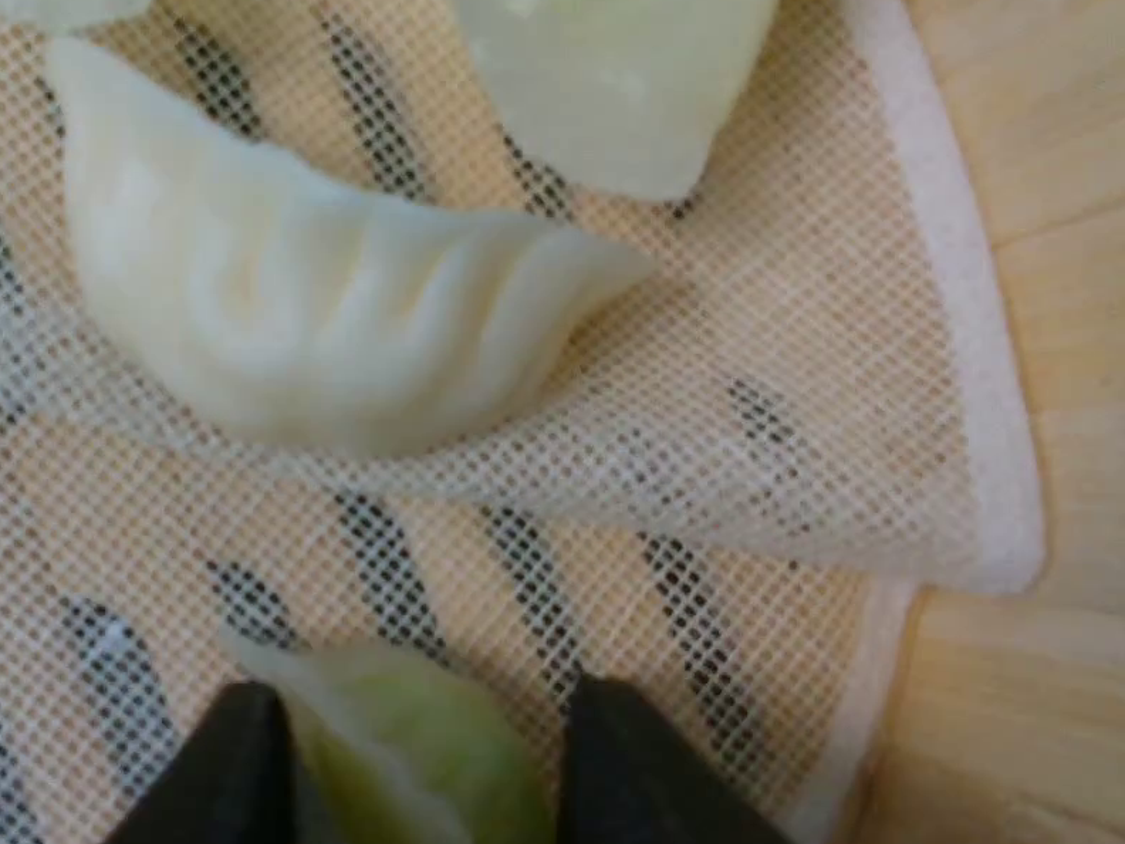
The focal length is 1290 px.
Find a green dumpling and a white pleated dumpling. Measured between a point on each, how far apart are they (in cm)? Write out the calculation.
Green dumpling: at (428, 770), depth ≈ 10.3 cm
White pleated dumpling: at (313, 307), depth ≈ 10.7 cm
Offset across the image ≈ 3.9 cm
Depth offset = 10.7 − 10.3 = 0.4 cm
Total distance = √(offset across the image² + depth offset²) = √(3.9² + 0.4²) = 3.9 cm
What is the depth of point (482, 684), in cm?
11.9
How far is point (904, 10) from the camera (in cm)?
12.4
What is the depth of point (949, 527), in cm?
11.7
